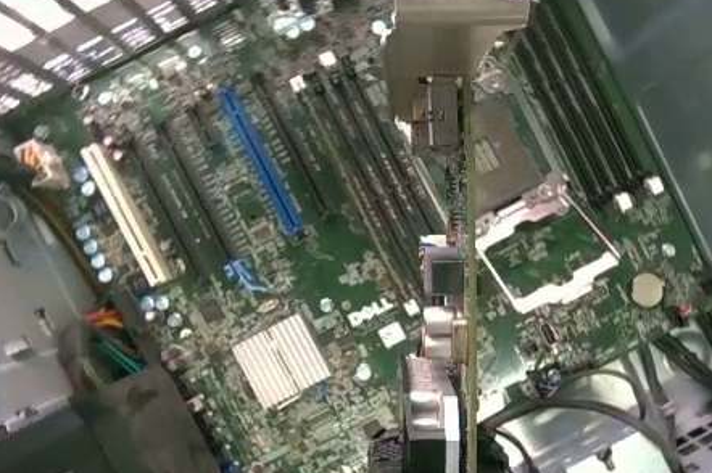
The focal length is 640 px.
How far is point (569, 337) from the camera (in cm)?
37.6
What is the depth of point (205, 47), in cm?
36.6
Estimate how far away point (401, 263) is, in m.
0.369
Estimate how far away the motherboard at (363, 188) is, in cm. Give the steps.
Physical size ≈ 31.3 cm
Endpoints: (125, 316), (605, 59)
Size in pixels = √((605 − 125)² + (316 − 59)²) = 544 px
Distance from the camera = focal length × physical size / size in pixels = 640 × 31.3 / 544 = 36.8 cm
